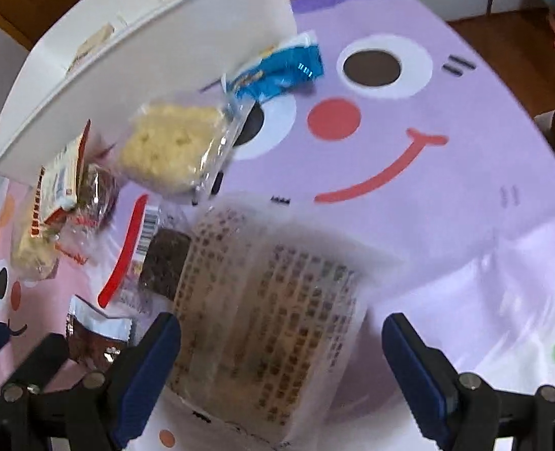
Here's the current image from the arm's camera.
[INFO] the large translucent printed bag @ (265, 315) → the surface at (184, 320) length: 3.7 centimeters
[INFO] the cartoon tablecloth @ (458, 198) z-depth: 14.3 centimeters
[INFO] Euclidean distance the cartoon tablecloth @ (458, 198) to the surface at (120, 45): 22.2 centimeters
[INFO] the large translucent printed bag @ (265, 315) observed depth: 11.2 centimeters
